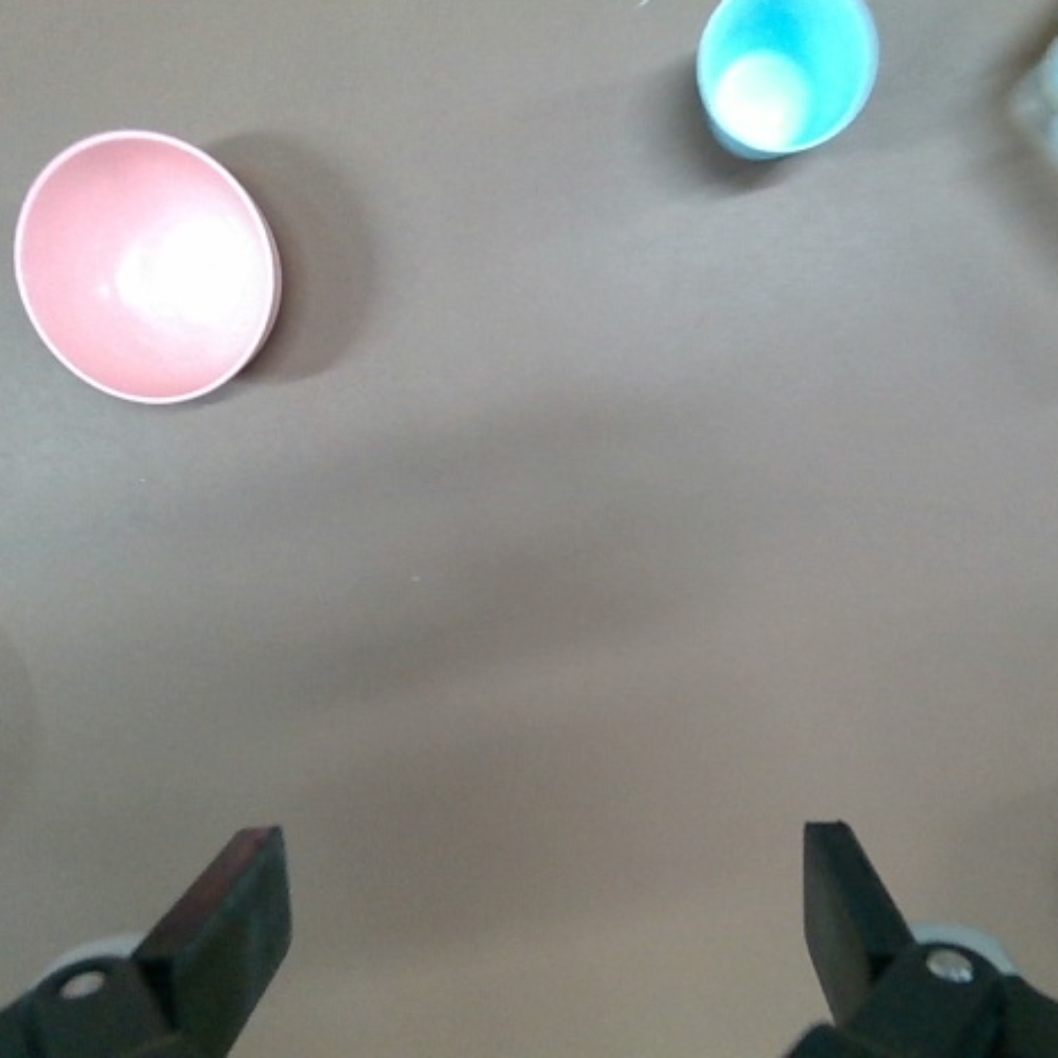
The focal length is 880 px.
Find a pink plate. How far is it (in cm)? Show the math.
Location: (144, 250)
Edge pixels: (57, 353), (233, 177)
Size in the image = √((233 − 57)² + (353 − 177)²) = 249 px
Physical size ≈ 13.8 cm
Distance from the camera = focal length × physical size / size in the image = 880 × 13.8 / 249 = 48.8 cm
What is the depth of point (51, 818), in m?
0.586
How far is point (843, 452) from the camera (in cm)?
50.8
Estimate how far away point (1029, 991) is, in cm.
10.6
